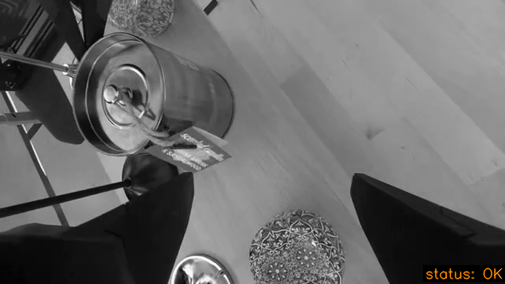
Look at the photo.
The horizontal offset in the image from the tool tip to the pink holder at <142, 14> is 10.6 cm left.
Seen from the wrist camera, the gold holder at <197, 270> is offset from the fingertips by 6.0 cm left.
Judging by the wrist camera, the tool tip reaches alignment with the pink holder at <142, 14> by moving up.
